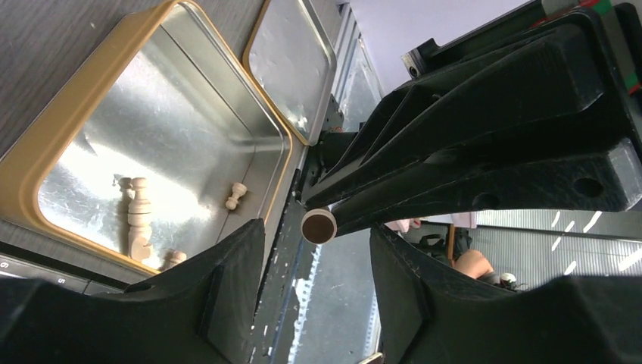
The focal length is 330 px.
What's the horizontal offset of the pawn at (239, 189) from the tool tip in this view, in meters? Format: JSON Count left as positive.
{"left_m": 0.083}

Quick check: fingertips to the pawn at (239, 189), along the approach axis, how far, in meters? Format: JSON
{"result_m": 0.137}

